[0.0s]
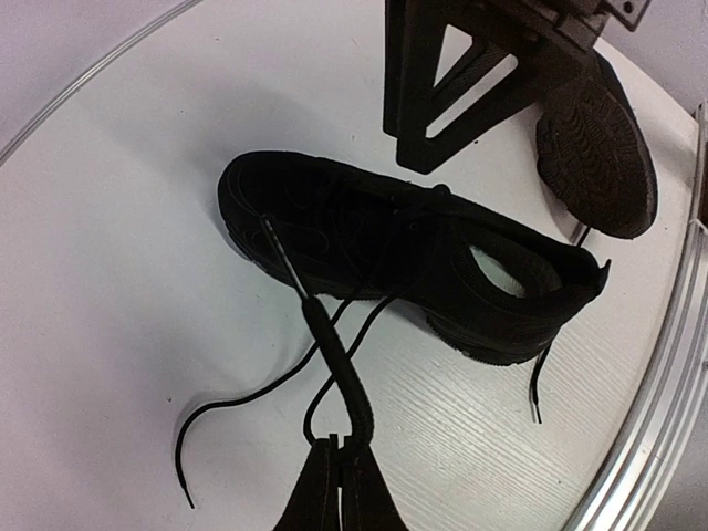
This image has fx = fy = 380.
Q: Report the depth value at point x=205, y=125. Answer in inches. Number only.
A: 13.5
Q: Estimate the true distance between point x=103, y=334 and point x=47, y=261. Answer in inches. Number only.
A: 4.2
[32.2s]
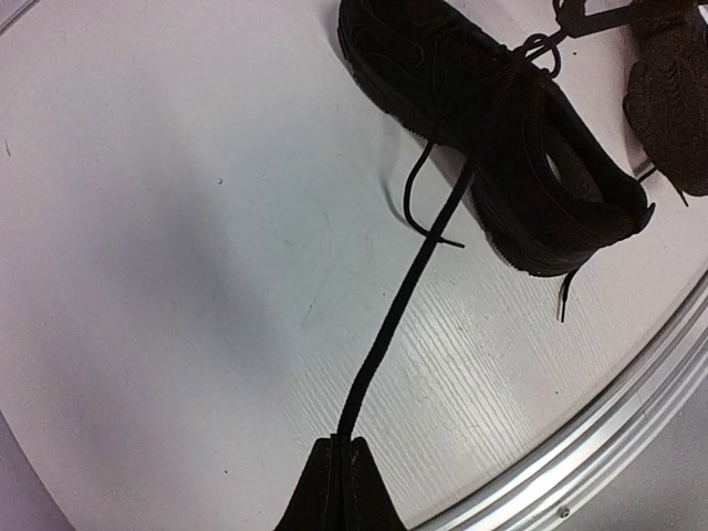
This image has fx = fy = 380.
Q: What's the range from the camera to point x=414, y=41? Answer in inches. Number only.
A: 8.6
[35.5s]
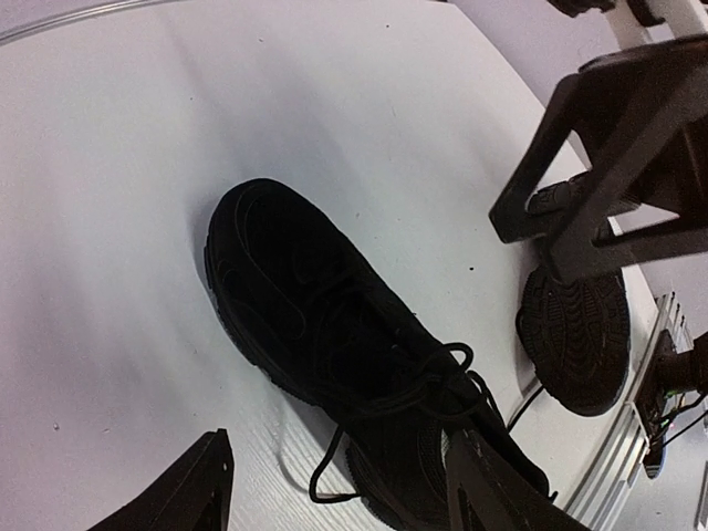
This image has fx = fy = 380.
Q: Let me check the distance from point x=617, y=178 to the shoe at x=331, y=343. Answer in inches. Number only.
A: 5.8
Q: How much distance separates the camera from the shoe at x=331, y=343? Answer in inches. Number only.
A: 7.4
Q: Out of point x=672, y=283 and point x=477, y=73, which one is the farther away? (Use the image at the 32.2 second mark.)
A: point x=672, y=283
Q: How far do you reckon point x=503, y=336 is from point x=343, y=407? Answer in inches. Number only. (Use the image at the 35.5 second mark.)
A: 8.4
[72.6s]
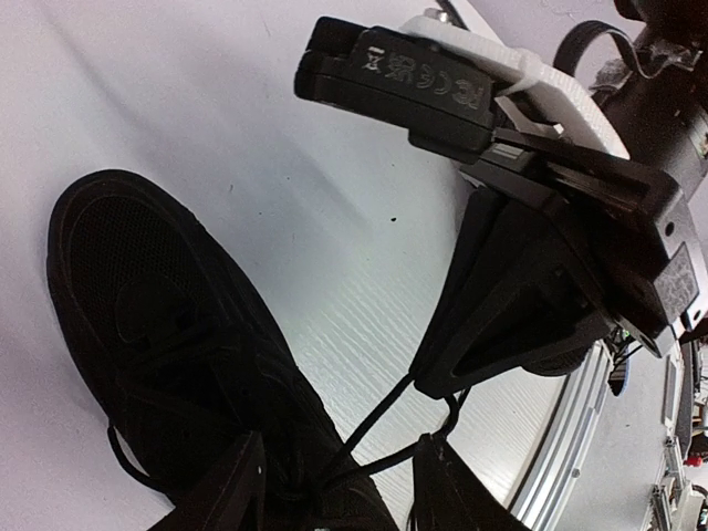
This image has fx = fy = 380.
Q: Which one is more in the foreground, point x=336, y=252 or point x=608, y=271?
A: point x=608, y=271
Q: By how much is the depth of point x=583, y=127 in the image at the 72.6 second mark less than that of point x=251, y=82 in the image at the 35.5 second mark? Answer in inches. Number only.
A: 9.6
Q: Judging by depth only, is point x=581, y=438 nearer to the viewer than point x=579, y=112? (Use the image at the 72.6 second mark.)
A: nope
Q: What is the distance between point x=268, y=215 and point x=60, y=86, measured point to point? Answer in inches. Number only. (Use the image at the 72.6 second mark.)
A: 6.7
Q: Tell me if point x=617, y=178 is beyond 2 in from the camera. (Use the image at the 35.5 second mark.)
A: yep
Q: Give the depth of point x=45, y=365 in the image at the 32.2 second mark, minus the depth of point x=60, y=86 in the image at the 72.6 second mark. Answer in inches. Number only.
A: 3.4
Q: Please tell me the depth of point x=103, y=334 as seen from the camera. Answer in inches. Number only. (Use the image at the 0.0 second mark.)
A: 10.6
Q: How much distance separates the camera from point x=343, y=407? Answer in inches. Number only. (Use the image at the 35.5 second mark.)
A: 7.4
